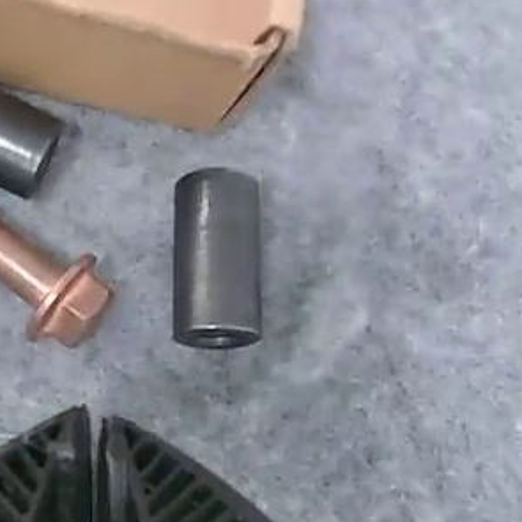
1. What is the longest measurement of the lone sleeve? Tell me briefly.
Measured along its longest side, the lone sleeve is about 3.7 cm.
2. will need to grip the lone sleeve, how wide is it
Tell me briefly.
The true width of the lone sleeve is 1.8 cm.
